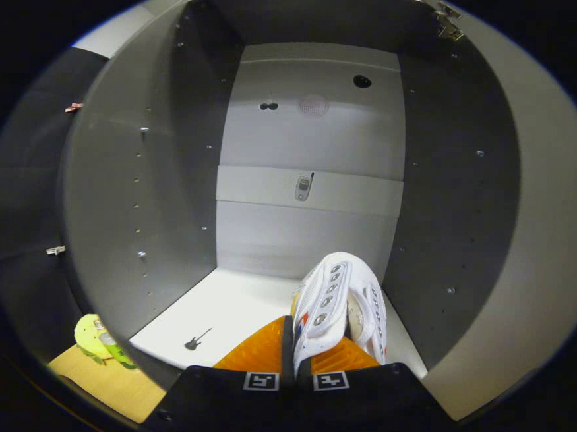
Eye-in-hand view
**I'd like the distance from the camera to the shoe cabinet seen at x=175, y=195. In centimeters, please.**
Somewhere near 25.2 cm.

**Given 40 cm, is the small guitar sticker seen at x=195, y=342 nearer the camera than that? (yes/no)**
yes

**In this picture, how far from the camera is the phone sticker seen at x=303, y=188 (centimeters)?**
Roughly 34.9 cm.

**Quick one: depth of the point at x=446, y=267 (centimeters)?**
Estimated at 17.8 cm.

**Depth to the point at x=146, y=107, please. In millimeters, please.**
Estimated at 158 mm.

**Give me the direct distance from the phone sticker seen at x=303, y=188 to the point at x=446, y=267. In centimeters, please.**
Somewhere around 25.0 cm.

